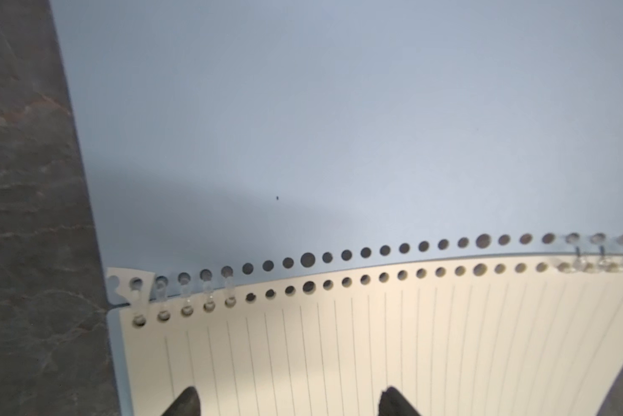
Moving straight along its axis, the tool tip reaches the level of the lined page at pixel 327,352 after 41 mm.
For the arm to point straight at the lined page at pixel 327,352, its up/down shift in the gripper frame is 26 mm down.
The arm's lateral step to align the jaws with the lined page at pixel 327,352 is 18 mm right.
